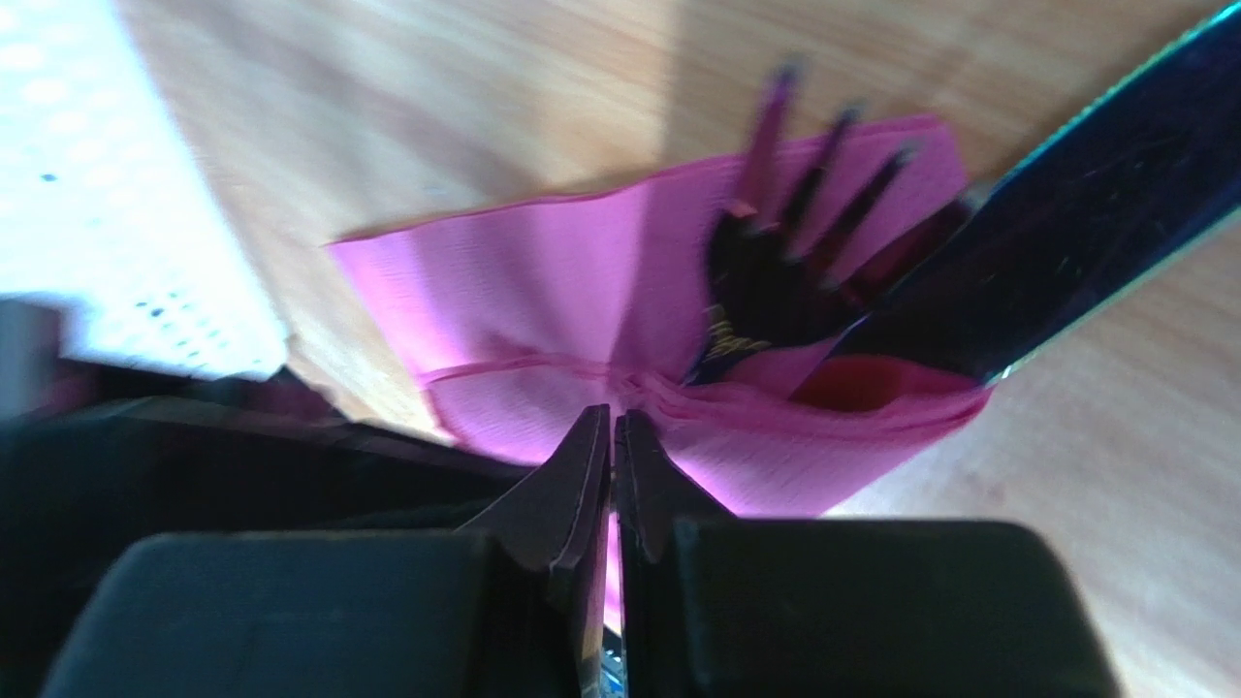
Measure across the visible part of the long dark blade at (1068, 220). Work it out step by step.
True size ≈ 2.0 cm
Endpoints: (1024, 160), (1120, 291)
Size in the image = √((1120 − 1024)² + (291 − 160)²) = 162 px
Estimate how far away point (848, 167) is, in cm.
8.4
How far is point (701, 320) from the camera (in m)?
0.120
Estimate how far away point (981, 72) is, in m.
0.068
